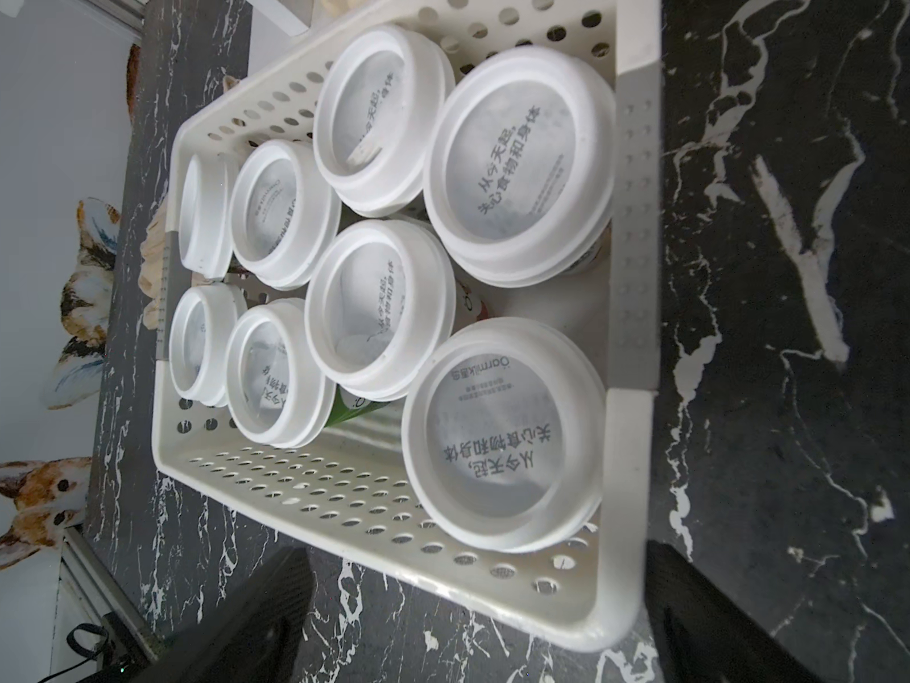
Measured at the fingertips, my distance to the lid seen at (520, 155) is 12 cm.
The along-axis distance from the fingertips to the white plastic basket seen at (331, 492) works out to 8 cm.
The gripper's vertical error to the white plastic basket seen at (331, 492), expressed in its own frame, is 6 cm down.
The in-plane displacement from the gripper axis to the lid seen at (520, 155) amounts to 1 cm right and 8 cm up.
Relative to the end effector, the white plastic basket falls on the left.
